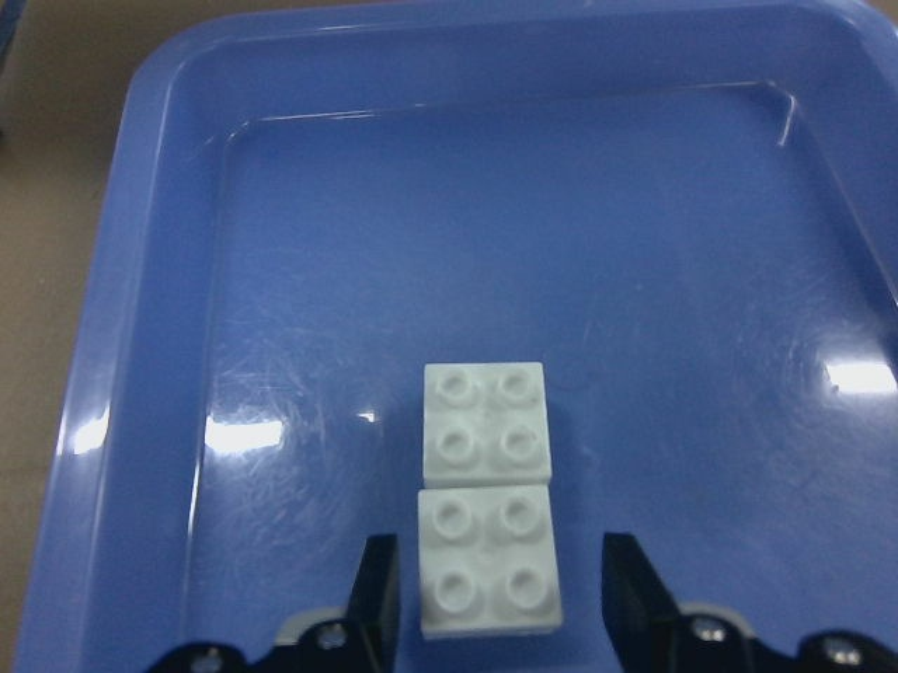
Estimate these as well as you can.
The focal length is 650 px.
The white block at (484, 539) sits 1.1 cm from the gripper's fingertips.
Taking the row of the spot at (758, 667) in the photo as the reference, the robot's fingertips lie above it.
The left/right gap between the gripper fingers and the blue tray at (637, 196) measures 5.4 cm to the right.
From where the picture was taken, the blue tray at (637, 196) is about 23.0 cm away.
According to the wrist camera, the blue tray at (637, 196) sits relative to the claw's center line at 9.9 cm up.
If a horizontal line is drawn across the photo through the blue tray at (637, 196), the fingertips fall below it.
